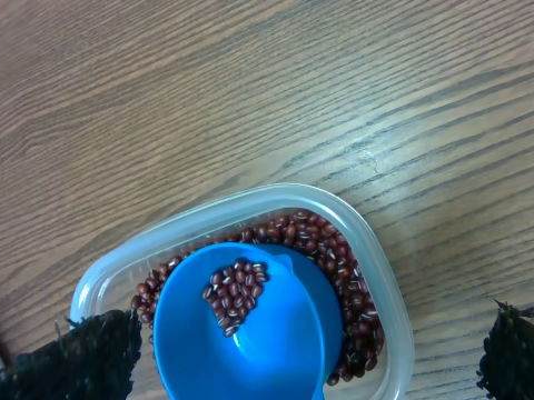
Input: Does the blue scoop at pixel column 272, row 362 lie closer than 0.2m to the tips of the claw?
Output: Yes
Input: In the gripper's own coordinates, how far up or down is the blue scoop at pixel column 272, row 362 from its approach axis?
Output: 0.091m down
